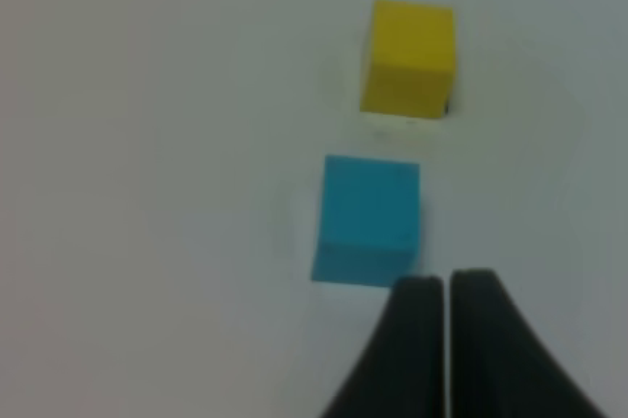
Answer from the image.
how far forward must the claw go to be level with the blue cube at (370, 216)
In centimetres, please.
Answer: About 21.1 cm.
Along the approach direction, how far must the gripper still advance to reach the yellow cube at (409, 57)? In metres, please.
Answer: It's 0.283 m.
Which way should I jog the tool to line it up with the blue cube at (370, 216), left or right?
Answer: Confirmed: left.
